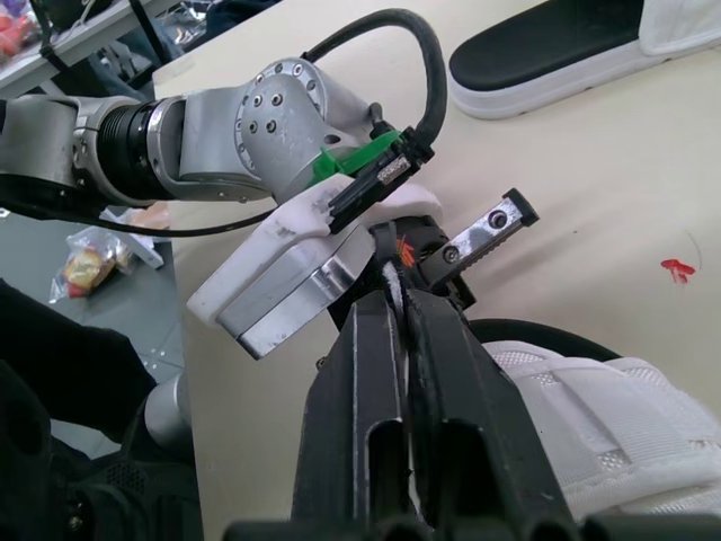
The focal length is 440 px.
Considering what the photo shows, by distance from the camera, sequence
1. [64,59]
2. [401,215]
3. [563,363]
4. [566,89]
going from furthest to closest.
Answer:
1. [64,59]
2. [566,89]
3. [401,215]
4. [563,363]

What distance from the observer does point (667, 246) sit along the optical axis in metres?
0.209

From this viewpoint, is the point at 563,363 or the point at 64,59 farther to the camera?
the point at 64,59

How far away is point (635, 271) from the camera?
0.208m

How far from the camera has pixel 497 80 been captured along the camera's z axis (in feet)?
0.952

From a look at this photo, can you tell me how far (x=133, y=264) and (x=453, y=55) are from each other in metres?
1.514

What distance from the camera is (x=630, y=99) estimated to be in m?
0.274

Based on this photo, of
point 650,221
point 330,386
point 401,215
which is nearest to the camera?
point 330,386

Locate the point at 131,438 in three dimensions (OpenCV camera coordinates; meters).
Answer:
(-0.199, 0.145, 0.379)

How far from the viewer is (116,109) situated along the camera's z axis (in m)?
0.257

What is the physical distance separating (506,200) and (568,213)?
4.35 inches

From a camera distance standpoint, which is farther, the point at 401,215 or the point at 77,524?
the point at 77,524

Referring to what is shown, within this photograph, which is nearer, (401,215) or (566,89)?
(401,215)

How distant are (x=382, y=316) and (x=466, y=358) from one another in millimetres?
23

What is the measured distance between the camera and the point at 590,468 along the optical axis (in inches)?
4.44

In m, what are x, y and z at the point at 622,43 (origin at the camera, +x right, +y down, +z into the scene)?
(0.162, -0.141, 0.271)

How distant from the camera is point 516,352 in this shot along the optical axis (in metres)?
0.151

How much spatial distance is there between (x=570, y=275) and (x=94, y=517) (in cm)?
31.9

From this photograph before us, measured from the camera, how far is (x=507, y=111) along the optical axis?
29.1 centimetres

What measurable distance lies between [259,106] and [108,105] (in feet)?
0.394

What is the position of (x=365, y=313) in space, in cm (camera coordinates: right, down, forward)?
(0.1, 0.9, 9.2)

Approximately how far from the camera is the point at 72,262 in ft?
4.970

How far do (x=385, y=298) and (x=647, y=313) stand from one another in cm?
15.1
